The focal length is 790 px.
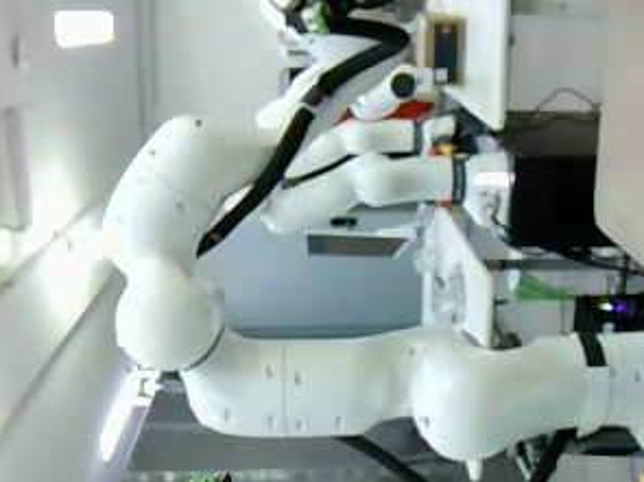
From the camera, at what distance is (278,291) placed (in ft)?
18.39

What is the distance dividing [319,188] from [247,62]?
3901 millimetres

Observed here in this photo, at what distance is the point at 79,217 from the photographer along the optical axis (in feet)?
15.23

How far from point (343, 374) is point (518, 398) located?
18.8cm

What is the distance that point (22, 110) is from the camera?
12.482 ft

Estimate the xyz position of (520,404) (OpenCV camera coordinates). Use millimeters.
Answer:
(207, 172, 804)

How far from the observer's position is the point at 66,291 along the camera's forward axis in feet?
14.46

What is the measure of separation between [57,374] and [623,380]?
3959 mm

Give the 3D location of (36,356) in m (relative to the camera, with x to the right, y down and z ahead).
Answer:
(-1.510, 0.582, 3.972)

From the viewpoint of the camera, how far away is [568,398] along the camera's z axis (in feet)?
2.70

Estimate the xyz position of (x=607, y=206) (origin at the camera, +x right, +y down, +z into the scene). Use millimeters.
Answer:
(350, -46, 935)

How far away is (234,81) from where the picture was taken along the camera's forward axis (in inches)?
231.50

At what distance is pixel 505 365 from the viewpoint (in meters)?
0.82

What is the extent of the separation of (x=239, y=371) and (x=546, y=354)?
1.098 feet

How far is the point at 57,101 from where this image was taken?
4293 mm

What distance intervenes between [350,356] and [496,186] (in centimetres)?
117.0

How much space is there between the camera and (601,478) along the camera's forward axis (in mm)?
3093

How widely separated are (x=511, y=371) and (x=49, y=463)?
3.81 m
